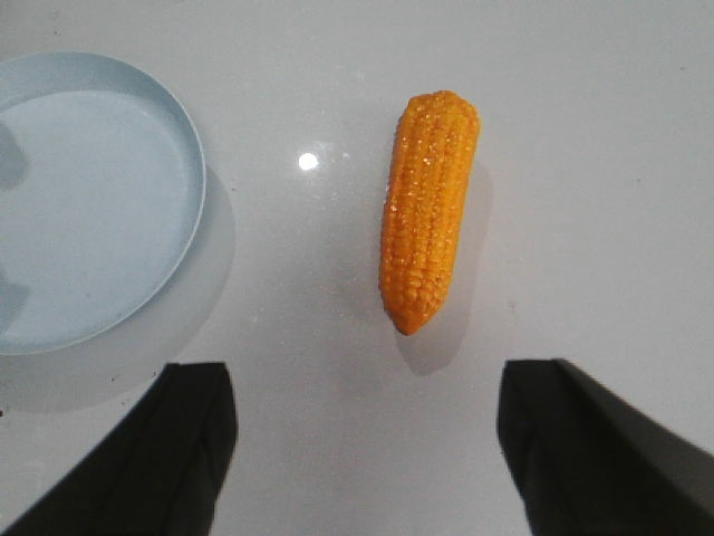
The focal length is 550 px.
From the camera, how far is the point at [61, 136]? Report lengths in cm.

37

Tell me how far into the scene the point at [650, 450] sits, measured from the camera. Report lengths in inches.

3

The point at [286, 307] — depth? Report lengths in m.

0.31

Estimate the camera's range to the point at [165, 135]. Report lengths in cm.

36

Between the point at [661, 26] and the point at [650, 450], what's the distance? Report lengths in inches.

14

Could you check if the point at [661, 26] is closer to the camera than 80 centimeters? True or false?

true

